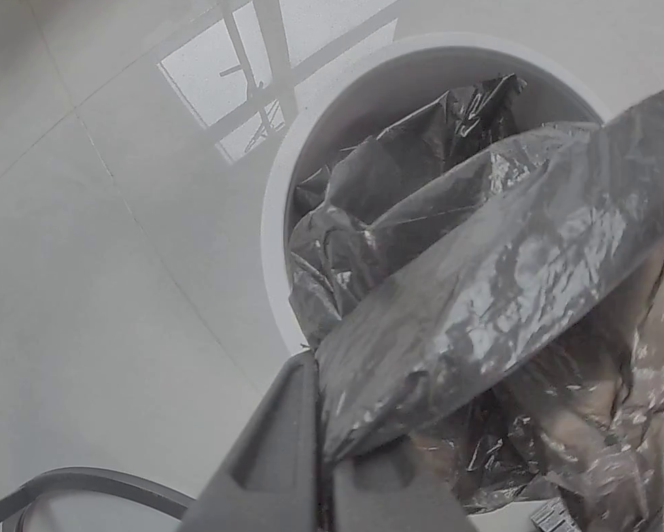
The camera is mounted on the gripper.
Operator: From this vantage point, how far off is the surface at 93,5? Measure in millimeters.
Robot: 403 mm.
Operator: What's the z-distance of the surface at 500,51 from the camera? Measure in millimeters.
Robot: 165 mm.
Operator: If I'm looking through this camera, how far away is the surface at 166,221? Measure in millimeters.
Robot: 404 mm.
